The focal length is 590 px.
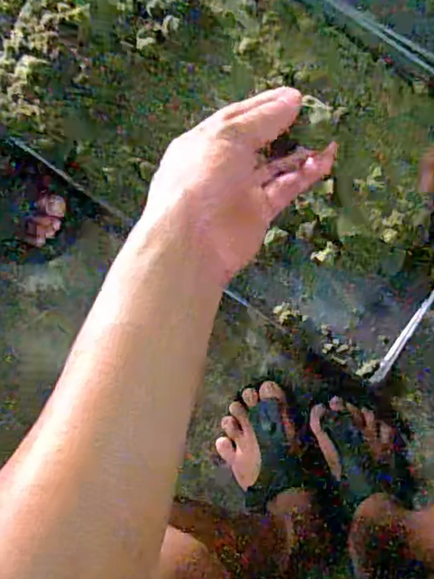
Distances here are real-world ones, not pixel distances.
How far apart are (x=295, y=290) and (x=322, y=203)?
0.384 ft

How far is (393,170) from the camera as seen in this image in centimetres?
73.9

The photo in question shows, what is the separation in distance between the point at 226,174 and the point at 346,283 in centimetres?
46.5

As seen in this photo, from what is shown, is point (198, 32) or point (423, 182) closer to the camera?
point (423, 182)

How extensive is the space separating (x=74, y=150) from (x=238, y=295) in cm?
28.0

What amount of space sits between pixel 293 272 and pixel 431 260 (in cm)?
17.7

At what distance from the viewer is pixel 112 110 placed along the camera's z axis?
0.802m

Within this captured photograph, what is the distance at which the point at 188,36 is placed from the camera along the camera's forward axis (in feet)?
2.625

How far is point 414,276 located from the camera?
735mm

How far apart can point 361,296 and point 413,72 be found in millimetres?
304

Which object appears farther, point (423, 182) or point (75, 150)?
point (75, 150)

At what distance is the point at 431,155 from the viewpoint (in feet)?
2.372

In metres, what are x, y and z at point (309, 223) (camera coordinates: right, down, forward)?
(0.126, -0.086, 0.766)

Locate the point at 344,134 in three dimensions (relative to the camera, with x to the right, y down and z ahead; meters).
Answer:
(0.169, -0.200, 0.758)

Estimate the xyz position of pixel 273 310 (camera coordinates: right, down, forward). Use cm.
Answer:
(7.9, 2.8, 76.6)

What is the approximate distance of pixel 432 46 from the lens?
30.11 inches

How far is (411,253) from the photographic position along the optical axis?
73.5 cm

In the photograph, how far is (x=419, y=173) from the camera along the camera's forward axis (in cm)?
72.6

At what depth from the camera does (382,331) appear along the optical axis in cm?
74.7

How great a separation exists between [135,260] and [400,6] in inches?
26.01
